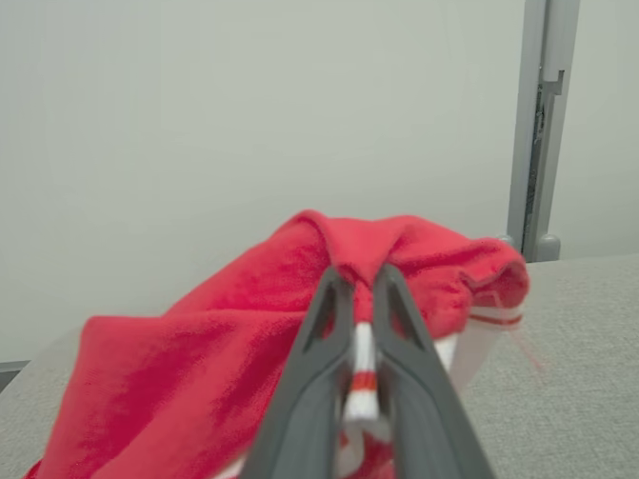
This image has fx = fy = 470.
Say the depth of pixel column 409, row 150. Answer in centimetres. Round it. Tell me briefly.
Answer:
I'd estimate 70 centimetres.
Say the depth of pixel column 546, row 188. Answer in centimetres. Round it. Tell me briefly.
Answer:
I'd estimate 72 centimetres.
Say the depth of pixel column 615, row 454. Answer in centimetres. Round it. Tell me briefly.
Answer:
I'd estimate 23 centimetres.
Say the depth of pixel column 493, row 219. Answer in centimetres. Round it. Tell me briefly.
Answer:
I'd estimate 75 centimetres.
Say the depth of pixel column 225, row 24. Answer in centimetres. Round it. Tell me briefly.
Answer:
I'd estimate 64 centimetres.
Say the depth of pixel column 78, row 71. Answer in centimetres. Round it. Tell me briefly.
Answer:
I'd estimate 67 centimetres.
Straight-line distance, pixel column 546, row 188 to pixel column 493, row 219 in centimetres? Round it. Tell me briefly.
Answer:
Looks like 10 centimetres.
How far does the camera sit from pixel column 363, row 195 in centimetres? Round it. Tell me briefly.
Answer:
Around 74 centimetres.
